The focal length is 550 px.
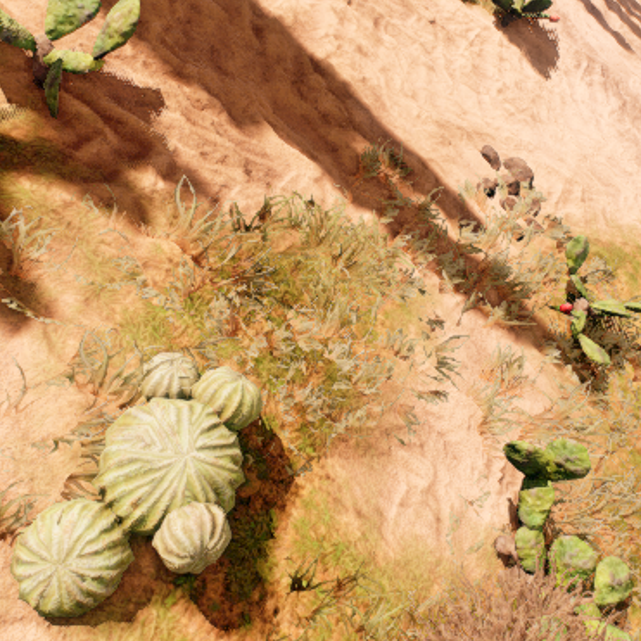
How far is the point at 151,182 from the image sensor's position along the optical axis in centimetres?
200

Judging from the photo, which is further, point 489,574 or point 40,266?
point 489,574

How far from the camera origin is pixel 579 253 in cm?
273

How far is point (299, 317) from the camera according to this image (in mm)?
2054

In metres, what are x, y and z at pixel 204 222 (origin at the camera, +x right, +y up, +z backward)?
(-0.39, 0.34, -1.90)

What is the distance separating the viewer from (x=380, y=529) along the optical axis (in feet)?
6.19

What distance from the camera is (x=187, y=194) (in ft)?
6.82

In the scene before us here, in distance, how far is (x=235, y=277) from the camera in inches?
74.3

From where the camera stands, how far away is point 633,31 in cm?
573

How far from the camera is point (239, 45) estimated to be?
104 inches

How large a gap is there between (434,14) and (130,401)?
11.4ft

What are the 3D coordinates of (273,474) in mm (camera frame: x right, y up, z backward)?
(-139, -478, -1769)

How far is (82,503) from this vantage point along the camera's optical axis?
137 cm

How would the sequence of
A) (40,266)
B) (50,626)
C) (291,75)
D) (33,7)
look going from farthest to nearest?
(291,75)
(33,7)
(40,266)
(50,626)

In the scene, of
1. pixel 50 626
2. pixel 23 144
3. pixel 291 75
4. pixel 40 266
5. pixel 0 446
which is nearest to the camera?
pixel 50 626

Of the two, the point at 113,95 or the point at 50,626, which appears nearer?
the point at 50,626

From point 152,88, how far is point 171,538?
5.73 ft

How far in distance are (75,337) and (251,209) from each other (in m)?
0.87

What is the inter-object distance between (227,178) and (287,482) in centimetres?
119

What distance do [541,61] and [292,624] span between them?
14.4ft

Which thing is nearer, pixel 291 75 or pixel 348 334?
pixel 348 334

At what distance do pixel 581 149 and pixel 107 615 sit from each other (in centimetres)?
402

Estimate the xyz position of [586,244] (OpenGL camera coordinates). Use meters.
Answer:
(1.38, 0.40, -2.74)
